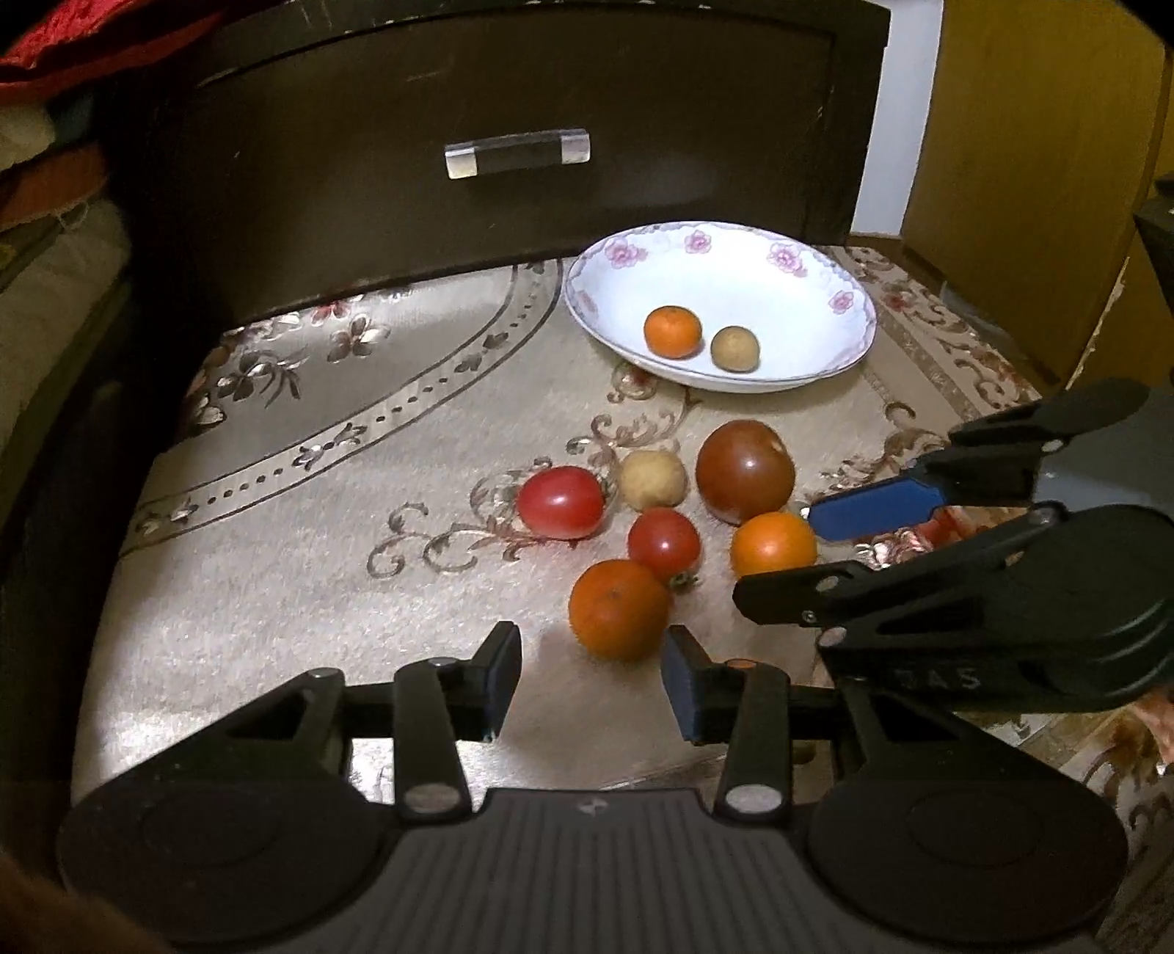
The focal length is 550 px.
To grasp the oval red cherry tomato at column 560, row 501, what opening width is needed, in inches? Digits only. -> 1.4
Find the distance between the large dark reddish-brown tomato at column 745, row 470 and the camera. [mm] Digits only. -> 200
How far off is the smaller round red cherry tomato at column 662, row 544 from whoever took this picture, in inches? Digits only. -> 7.7
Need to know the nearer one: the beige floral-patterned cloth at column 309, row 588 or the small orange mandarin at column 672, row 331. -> beige floral-patterned cloth
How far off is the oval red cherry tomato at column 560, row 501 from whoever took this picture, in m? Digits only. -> 0.209
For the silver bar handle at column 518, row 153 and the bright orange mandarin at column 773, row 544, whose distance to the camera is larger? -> silver bar handle
